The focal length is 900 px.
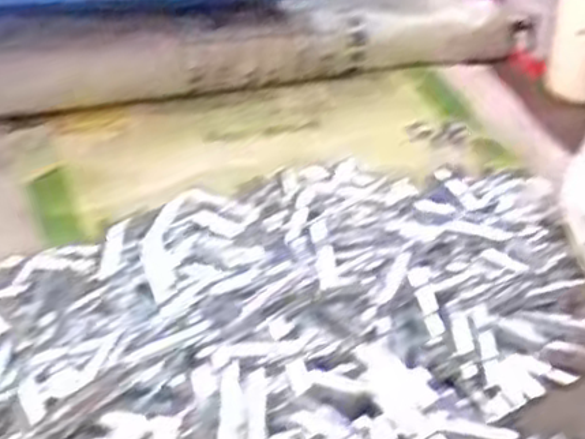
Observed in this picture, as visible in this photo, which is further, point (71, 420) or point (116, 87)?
point (116, 87)

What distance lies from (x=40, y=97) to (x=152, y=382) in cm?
39.7

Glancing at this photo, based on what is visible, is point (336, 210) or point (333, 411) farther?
point (336, 210)

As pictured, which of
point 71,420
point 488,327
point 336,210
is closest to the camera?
point 71,420

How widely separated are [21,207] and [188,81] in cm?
18.0

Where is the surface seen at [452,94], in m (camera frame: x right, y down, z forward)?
(0.142, -0.111, 0.797)

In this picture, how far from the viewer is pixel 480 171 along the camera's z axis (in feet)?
2.295

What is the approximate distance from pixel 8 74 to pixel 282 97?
0.207 meters

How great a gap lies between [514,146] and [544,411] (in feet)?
1.026

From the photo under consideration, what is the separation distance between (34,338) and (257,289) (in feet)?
0.369

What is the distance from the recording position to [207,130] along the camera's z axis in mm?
738

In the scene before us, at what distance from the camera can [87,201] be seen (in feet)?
2.156

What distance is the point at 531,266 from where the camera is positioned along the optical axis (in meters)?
0.560

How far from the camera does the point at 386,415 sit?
0.443 metres

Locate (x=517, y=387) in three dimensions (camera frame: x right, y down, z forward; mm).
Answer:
(125, 94, 488)

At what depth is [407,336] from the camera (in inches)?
19.78

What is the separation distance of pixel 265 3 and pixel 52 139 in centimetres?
20.2

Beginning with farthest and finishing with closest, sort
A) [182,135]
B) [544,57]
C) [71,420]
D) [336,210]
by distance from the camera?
[544,57] > [182,135] > [336,210] > [71,420]

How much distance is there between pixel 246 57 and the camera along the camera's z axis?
2.605 ft

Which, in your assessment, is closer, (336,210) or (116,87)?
(336,210)

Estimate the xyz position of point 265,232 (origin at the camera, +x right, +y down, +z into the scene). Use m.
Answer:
(-0.016, 0.008, 0.564)

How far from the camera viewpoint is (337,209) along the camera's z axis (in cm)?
57.6

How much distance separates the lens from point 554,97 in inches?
32.52
